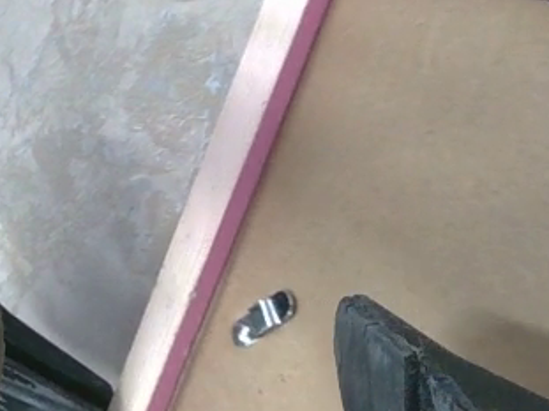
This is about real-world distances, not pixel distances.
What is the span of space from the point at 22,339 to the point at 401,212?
0.362 feet

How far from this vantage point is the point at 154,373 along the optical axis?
0.708ft

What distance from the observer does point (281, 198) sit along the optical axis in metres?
0.204

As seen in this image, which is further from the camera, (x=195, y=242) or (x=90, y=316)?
(x=90, y=316)

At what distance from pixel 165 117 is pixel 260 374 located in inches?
3.84

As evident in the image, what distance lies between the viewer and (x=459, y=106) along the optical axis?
17.5 cm

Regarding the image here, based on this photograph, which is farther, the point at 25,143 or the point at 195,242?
the point at 25,143

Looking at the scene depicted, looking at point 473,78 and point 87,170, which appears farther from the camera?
point 87,170

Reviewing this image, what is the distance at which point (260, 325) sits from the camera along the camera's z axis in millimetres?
201

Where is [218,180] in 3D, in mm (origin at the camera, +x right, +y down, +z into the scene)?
(-16, -7, 210)

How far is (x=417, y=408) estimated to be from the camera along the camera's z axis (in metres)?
0.103

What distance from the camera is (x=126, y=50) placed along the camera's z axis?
27.5 centimetres

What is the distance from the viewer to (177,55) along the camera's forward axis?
0.839ft

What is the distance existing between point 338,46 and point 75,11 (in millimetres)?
146

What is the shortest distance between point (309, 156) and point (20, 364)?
100 millimetres

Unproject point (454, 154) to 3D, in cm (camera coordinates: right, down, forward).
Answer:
(3.9, -1.1, 17.5)

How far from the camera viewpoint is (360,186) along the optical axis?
0.618ft

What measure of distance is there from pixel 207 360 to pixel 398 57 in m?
0.096

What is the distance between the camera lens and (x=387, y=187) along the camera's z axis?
0.184m

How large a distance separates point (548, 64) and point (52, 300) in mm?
195

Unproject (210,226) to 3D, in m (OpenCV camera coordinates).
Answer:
(-0.018, 0.006, 0.209)

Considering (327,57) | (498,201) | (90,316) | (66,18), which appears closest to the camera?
(498,201)

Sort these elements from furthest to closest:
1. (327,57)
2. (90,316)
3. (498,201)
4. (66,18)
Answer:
(66,18)
(90,316)
(327,57)
(498,201)
